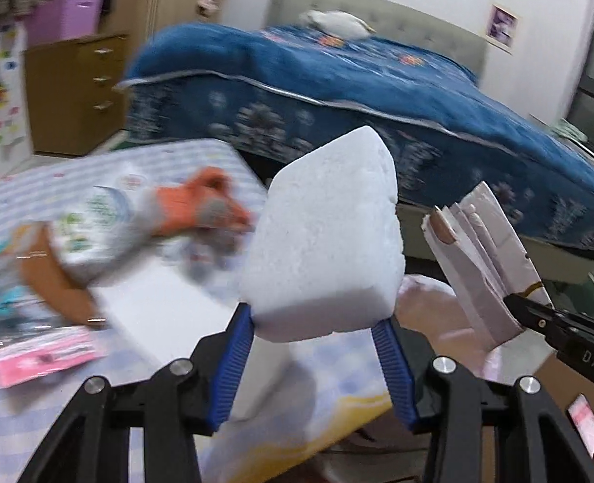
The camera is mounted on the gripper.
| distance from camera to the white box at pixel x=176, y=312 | 226 mm |
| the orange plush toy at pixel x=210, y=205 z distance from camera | 239 mm |
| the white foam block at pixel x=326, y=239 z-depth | 111 mm |
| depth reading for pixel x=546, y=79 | 1588 mm |
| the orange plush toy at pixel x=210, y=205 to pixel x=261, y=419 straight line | 167 mm |
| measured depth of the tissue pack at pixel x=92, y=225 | 223 mm |
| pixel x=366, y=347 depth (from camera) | 233 mm |
